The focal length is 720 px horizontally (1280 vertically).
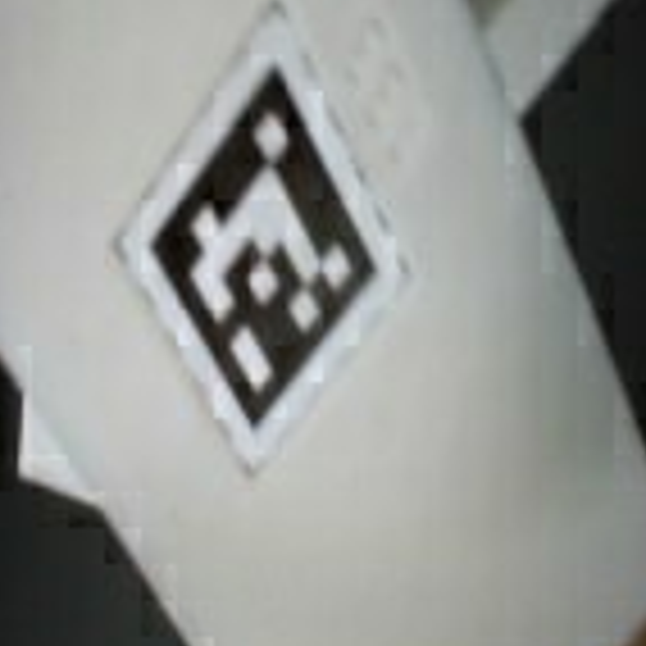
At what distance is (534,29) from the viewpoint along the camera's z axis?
0.23 meters

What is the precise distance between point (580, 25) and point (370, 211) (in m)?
0.16

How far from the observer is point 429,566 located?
104 millimetres

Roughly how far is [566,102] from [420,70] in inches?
7.80

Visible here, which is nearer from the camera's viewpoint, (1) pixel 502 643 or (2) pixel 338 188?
(2) pixel 338 188

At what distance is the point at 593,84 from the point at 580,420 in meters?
0.18

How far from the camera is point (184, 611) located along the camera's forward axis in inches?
4.02

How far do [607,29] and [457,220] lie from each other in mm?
194

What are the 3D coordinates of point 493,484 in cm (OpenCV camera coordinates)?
(2.3, 1.2, 10.1)

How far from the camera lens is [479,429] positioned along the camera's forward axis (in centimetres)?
9.8

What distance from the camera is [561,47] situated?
0.23m

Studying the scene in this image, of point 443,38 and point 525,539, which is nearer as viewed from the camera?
point 443,38

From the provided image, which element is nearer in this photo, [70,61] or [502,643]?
[70,61]

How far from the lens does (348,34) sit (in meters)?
0.08

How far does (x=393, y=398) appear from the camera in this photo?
0.10m

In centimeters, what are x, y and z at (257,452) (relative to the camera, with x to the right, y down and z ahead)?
(-0.9, 1.0, 9.6)

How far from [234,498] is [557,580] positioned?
0.05 m

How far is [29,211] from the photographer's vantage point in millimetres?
85

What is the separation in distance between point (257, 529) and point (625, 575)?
5.2 cm

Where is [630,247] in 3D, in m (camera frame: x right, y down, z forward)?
(0.115, -0.016, 0.283)

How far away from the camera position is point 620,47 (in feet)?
0.85
